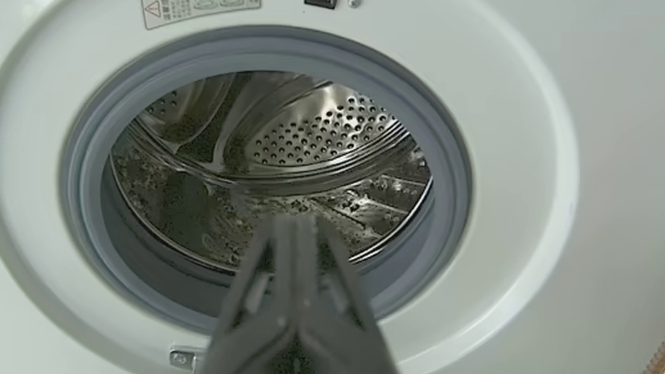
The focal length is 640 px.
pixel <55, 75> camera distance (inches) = 18
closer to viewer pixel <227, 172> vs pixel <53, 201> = pixel <53, 201>
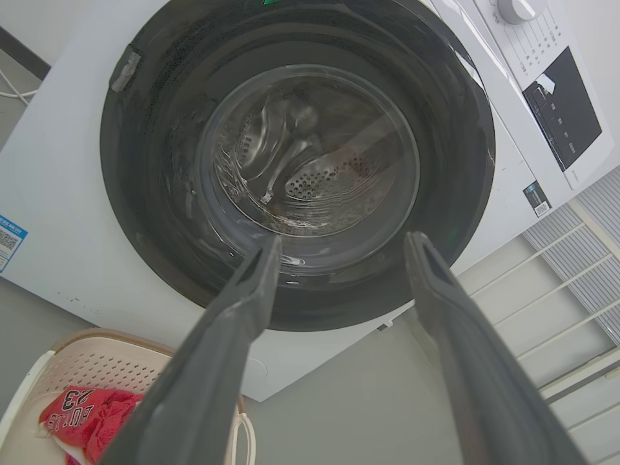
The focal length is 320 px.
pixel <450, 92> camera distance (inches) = 14
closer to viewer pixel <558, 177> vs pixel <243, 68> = pixel <243, 68>
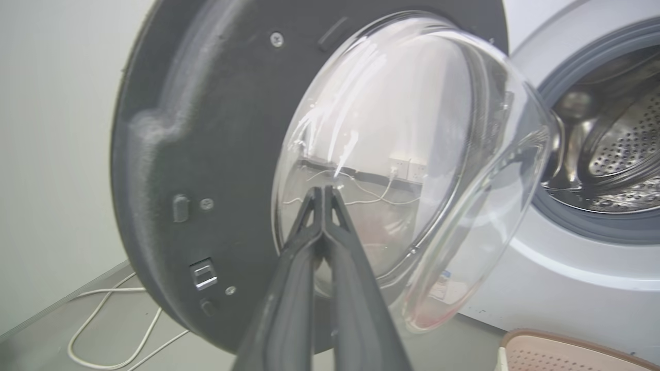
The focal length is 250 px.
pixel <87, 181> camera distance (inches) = 25
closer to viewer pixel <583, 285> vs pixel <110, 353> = pixel <583, 285>
